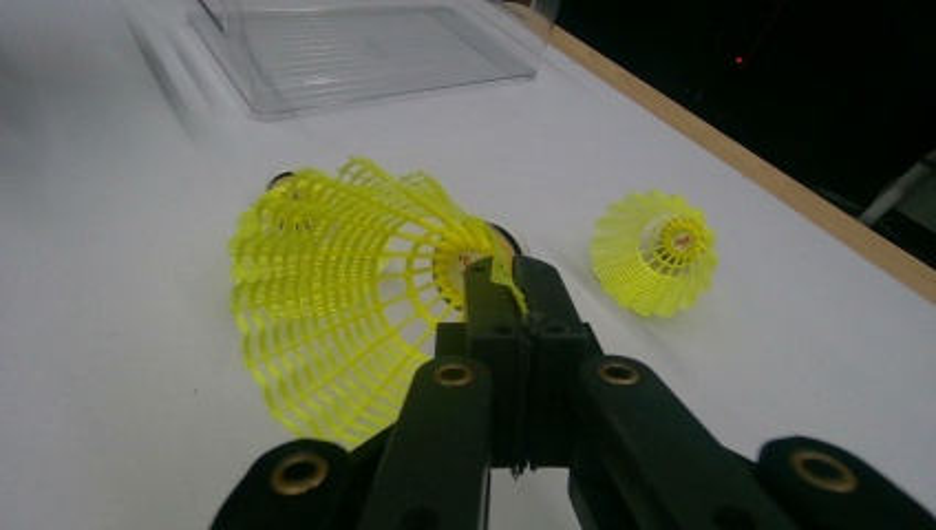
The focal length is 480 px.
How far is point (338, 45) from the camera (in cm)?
39.9
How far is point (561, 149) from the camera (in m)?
0.359
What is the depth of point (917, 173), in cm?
127.4
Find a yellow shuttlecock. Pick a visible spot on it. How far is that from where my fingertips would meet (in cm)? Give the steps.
Where the fingertips would meet: pixel (505, 293), depth ≈ 11.2 cm
Yellow shuttlecock: pixel (654, 259), depth ≈ 28.1 cm
Ahead = object depth - fingertip depth = 28.1 - 11.2 = 16.9 cm
Right of the fingertips ≈ 10.1 cm
Down from the fingertips ≈ -1.0 cm
Total distance = √(ahead² + right² + down²) = √(16.9² + 10.1² + (-1.0)²) = 19.7 cm
